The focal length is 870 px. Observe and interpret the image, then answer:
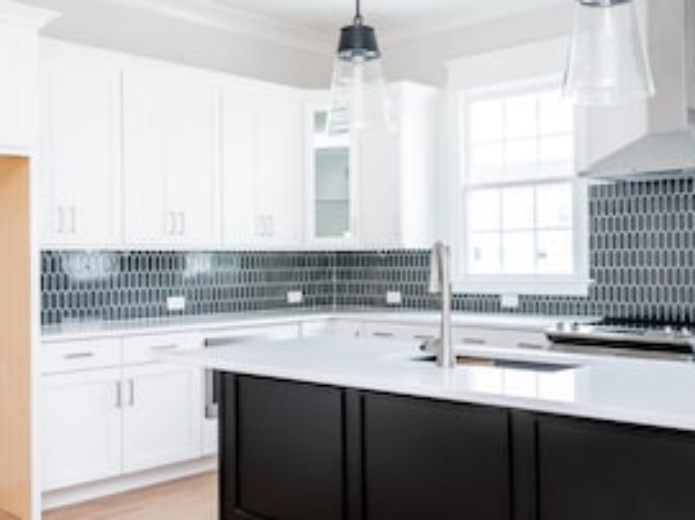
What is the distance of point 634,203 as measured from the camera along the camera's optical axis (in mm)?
5009

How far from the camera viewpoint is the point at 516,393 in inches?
98.7

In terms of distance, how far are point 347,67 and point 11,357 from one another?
2.45 m

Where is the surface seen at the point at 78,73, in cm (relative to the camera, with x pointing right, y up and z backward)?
(-144, 101, -477)

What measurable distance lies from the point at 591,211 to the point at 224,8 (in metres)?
2.75

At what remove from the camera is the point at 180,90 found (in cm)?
528

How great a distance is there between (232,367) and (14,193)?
5.97ft

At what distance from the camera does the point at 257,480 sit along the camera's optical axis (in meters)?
3.62

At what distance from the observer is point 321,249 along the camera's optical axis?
20.6ft

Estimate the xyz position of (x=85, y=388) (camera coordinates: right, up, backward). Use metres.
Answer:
(-1.34, -0.66, -4.56)

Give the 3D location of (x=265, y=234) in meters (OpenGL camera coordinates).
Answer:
(-0.53, 0.17, -5.80)

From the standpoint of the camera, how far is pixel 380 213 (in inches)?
232

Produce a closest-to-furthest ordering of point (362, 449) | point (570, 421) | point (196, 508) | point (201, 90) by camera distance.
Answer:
point (570, 421)
point (362, 449)
point (196, 508)
point (201, 90)

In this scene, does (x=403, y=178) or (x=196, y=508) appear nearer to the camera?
(x=196, y=508)

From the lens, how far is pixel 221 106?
18.1 feet

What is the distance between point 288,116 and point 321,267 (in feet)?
4.26

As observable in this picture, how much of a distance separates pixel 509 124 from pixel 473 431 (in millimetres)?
3306

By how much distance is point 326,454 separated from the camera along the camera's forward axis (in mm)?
3303

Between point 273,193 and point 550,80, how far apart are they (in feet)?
6.36

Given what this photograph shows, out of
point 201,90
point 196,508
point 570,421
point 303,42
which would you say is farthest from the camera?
point 303,42

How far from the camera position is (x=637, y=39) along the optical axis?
8.25ft

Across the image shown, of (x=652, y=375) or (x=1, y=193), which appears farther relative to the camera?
(x=1, y=193)

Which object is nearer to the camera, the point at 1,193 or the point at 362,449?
the point at 362,449
